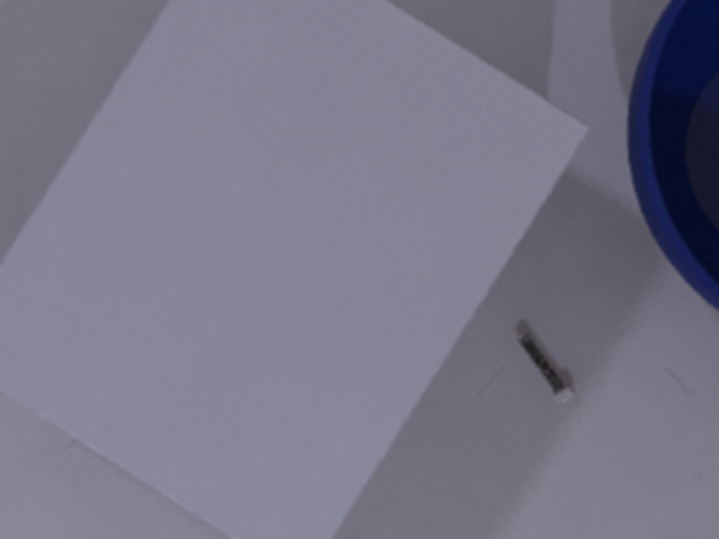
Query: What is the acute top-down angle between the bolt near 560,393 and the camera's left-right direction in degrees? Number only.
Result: 54
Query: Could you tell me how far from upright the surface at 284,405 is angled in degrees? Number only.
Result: 90
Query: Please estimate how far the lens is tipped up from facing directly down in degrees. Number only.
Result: 7
